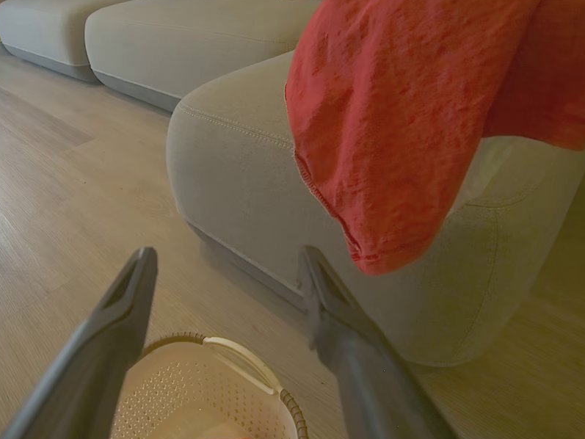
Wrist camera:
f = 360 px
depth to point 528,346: 65.5 centimetres
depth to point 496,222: 37.9 centimetres
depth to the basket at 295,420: 37.5 centimetres
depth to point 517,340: 66.3 centimetres
